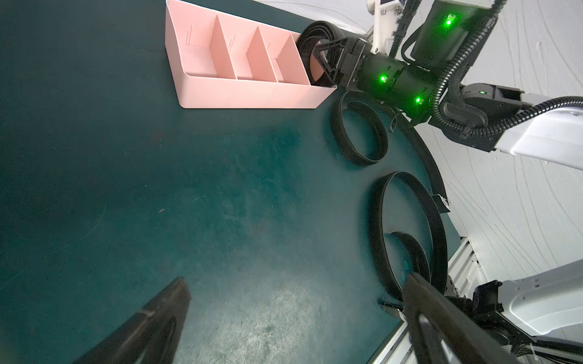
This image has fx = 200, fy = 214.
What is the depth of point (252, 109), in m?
0.370
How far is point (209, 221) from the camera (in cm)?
27.7
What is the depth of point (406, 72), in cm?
26.8
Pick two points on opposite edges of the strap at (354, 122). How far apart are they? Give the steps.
Physical size ≈ 17.6 cm
Opposite edges: (341, 96), (375, 163)
Size in the image = √((375 - 341)² + (163 - 96)²) = 75 px
